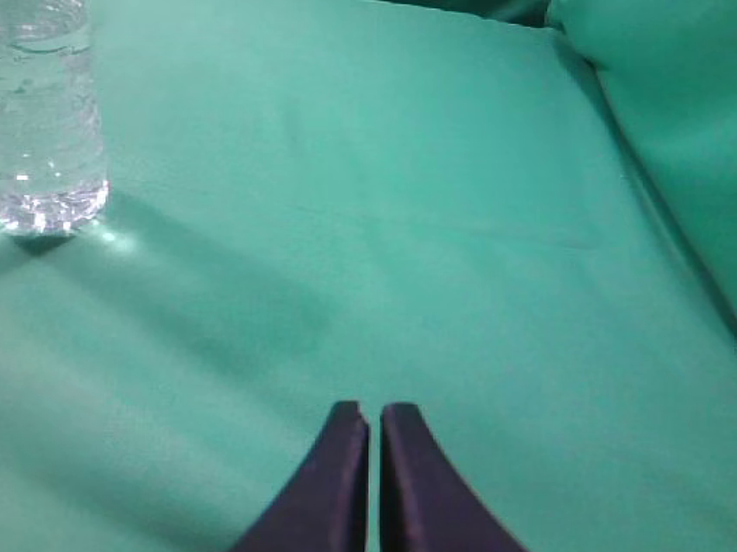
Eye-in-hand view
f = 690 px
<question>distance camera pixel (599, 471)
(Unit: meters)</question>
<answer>0.28 m.</answer>
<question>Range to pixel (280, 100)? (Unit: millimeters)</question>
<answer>471 mm.</answer>
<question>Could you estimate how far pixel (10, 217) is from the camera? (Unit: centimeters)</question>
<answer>32 cm.</answer>
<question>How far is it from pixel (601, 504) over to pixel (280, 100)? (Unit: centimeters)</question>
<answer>33 cm.</answer>
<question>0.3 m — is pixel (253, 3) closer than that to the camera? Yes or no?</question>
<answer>No.</answer>
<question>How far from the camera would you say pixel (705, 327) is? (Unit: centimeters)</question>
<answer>35 cm.</answer>
